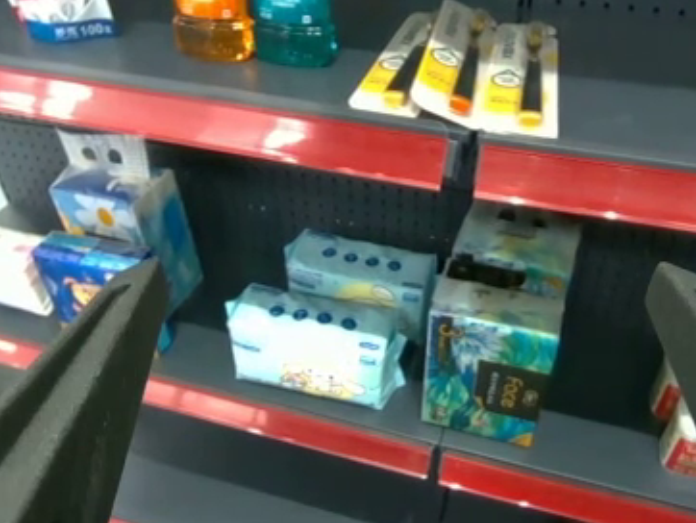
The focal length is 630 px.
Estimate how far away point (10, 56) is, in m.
0.56
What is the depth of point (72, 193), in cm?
79.1
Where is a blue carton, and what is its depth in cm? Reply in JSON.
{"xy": [120, 206], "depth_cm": 77.6}
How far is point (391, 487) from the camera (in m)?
1.10
